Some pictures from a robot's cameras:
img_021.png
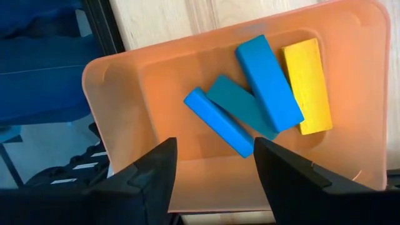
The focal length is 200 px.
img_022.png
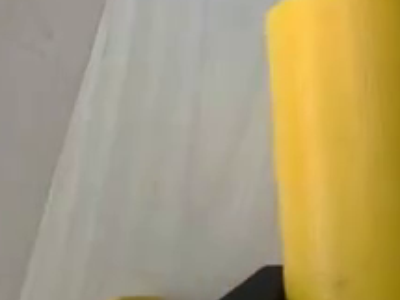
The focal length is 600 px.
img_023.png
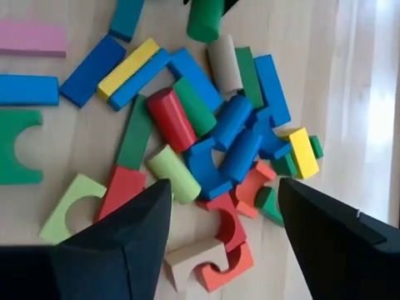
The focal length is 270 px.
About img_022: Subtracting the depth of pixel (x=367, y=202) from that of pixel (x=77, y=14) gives 4.6 cm.
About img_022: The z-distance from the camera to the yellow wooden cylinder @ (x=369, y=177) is 8.0 cm.
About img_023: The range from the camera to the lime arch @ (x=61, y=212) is 22.5 cm.
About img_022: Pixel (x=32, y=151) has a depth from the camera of 12.3 cm.
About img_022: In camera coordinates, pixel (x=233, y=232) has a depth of 10.8 cm.
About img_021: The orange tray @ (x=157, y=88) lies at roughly 20.6 cm from the camera.
